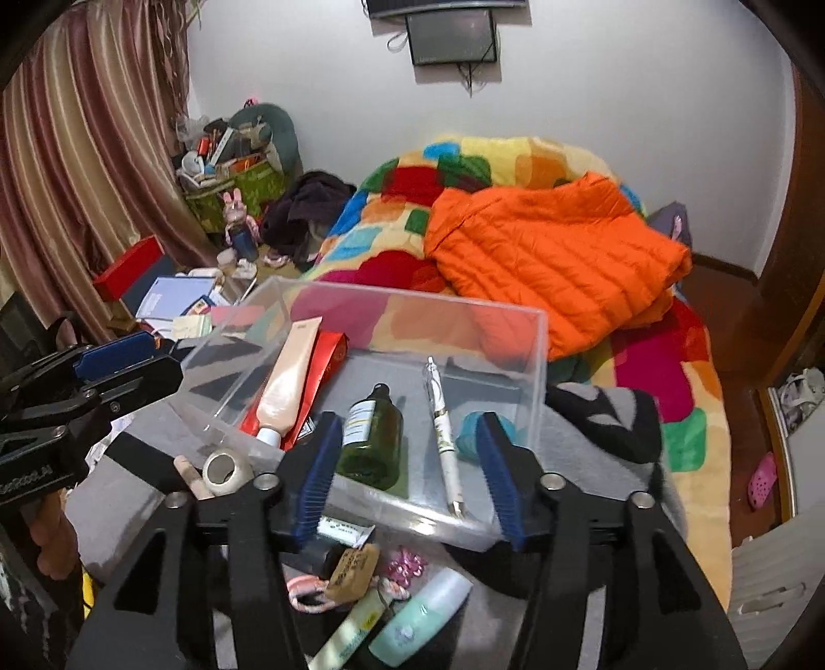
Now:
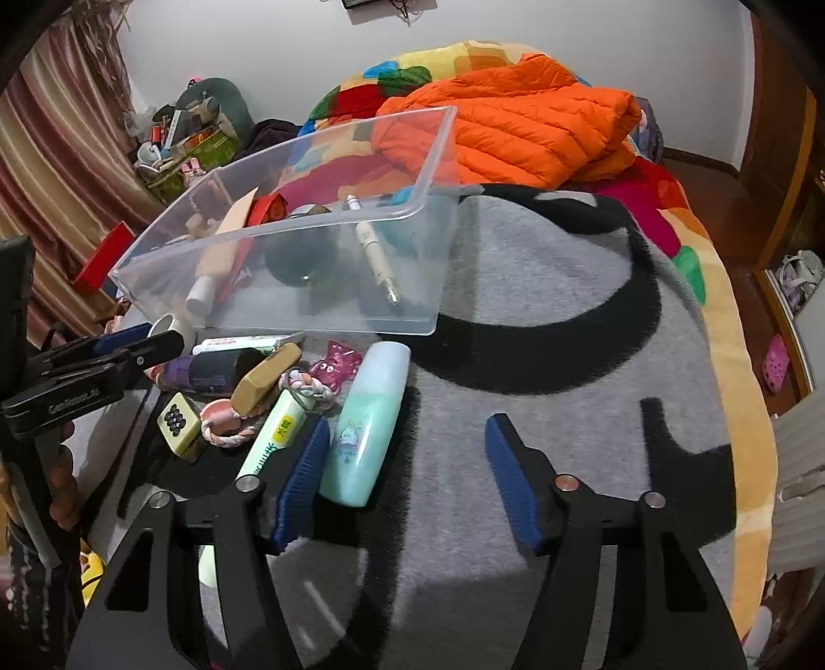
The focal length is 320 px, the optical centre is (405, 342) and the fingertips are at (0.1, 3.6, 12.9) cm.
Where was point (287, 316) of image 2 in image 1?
[359, 505]
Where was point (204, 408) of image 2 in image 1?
[291, 581]
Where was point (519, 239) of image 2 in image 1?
[564, 467]
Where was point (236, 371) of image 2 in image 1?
[325, 564]
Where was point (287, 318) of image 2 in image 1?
[359, 507]
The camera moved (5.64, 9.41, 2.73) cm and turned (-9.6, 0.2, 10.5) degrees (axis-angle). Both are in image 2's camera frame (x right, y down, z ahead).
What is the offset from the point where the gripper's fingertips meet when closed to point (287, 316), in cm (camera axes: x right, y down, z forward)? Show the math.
Same point in image 1: (359, 505)
Lens distortion: too large to triangulate
Depth ≈ 16.8 cm
Right of the camera ≈ -6.5 cm
Down from the camera ≈ -1.4 cm
From the fingertips = (right, down, depth) - fingertips = (-6.5, -1.4, 16.8) - (0.1, 3.6, 12.9) = (-6.6, -5.0, 3.9) cm
Between the fingers? no
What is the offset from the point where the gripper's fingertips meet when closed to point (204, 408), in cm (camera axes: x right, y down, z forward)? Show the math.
Same point in image 1: (291, 581)
Lens distortion: too large to triangulate
Depth ≈ 13.4 cm
Right of the camera ≈ -10.0 cm
Down from the camera ≈ 3.3 cm
From the fingertips = (right, down, depth) - fingertips = (-10.0, 3.3, 13.4) - (0.1, 3.6, 12.9) = (-10.1, -0.3, 0.5) cm
Between the fingers? no
